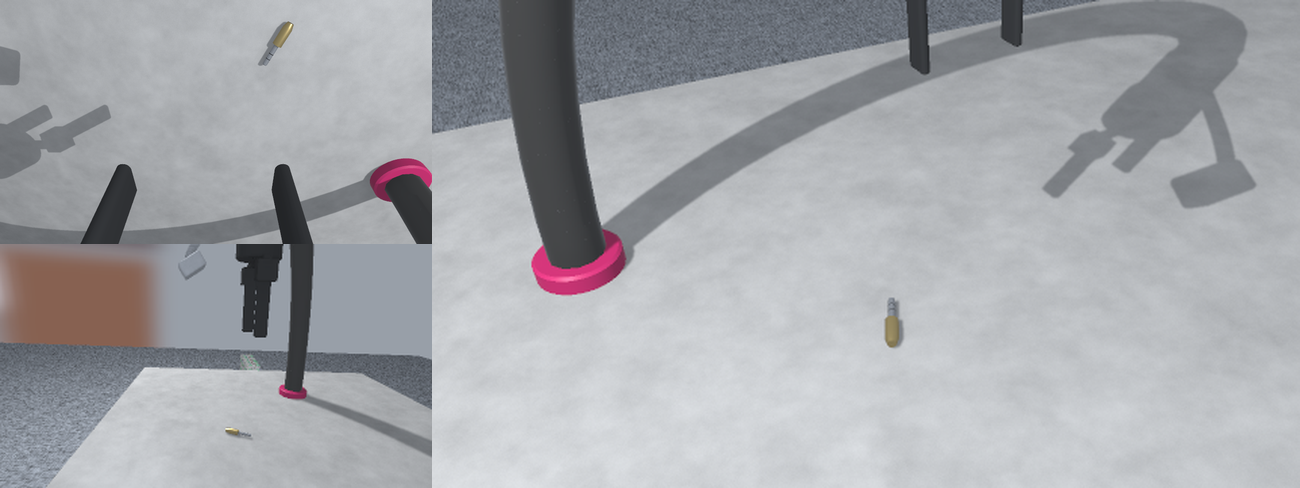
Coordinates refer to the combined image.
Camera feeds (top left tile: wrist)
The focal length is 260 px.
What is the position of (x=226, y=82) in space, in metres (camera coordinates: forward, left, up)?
(0.372, -0.016, 0.058)

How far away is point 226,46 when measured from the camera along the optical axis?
1.127ft

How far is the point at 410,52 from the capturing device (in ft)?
1.094

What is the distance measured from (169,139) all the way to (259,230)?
0.989ft

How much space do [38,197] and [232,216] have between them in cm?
41.3

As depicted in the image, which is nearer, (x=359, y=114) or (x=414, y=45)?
(x=414, y=45)

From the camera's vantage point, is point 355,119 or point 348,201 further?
point 348,201

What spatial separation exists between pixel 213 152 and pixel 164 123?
0.099 metres

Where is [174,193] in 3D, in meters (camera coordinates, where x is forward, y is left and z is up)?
(0.515, 0.083, -0.143)

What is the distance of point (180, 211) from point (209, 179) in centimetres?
11.8

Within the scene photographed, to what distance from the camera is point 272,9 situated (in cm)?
31.5

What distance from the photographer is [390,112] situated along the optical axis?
38.5 centimetres

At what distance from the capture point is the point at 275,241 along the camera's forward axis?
1.927 ft

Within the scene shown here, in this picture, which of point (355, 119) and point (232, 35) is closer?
point (232, 35)

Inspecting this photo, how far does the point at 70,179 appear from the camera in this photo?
0.512 metres

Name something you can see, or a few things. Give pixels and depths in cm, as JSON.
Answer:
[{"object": "plug", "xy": [279, 41], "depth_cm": 32.3}]

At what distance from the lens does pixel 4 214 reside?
0.591m

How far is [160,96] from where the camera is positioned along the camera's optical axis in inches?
15.44
